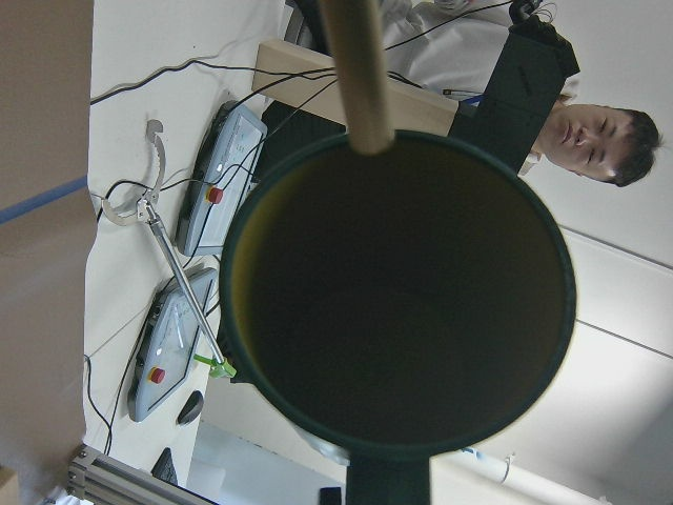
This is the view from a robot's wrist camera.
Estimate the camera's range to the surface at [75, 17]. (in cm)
34 centimeters
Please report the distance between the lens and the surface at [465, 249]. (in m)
0.14 meters
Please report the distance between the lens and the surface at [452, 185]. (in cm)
13 centimeters
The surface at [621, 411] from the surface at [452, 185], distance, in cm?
295 centimeters
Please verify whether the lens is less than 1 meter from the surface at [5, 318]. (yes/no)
yes
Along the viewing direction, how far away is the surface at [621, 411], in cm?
255 centimeters
